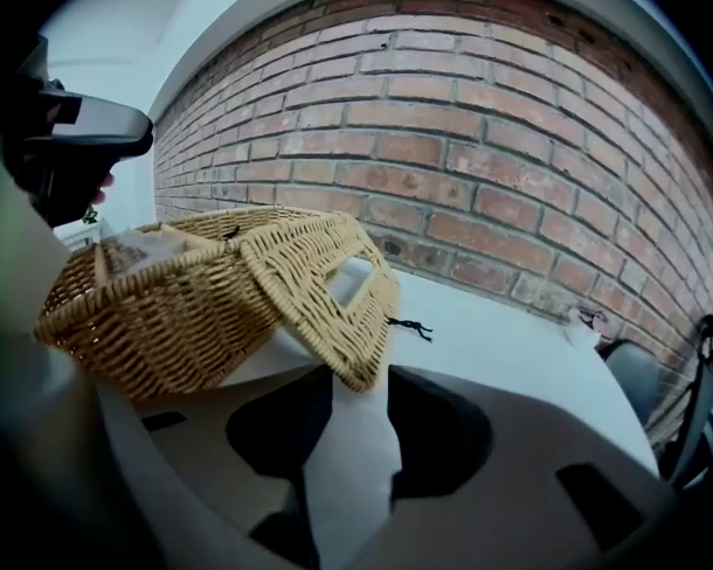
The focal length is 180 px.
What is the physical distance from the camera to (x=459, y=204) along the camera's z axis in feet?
0.788

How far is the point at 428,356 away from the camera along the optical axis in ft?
0.546

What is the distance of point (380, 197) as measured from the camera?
0.945 feet

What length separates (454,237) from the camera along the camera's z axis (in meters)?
0.263

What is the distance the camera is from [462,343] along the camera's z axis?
18.0 cm

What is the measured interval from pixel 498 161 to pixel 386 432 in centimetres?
36.3

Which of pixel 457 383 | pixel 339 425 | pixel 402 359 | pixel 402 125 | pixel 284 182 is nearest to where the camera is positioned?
pixel 457 383

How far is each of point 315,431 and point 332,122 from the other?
0.429 m

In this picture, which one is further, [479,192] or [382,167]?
[382,167]

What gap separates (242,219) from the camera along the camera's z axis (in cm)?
20.6

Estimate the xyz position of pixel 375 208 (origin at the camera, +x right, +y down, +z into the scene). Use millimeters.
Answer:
(34, -137, 298)

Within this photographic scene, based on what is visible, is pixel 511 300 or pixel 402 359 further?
pixel 511 300

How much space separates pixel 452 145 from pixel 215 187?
2.267 feet

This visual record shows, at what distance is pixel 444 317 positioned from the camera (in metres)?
0.218

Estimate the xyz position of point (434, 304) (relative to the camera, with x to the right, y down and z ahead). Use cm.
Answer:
(11.3, 2.8, 24.3)

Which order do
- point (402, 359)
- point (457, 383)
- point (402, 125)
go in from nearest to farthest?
point (457, 383)
point (402, 359)
point (402, 125)

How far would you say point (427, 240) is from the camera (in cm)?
28.4

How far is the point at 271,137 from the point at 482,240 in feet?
1.626

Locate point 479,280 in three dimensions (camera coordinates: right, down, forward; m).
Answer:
(0.215, -0.006, 0.271)

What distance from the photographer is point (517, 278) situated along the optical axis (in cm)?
23.9

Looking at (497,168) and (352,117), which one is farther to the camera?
(352,117)

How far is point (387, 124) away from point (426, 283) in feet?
0.927

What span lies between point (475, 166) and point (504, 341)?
257mm
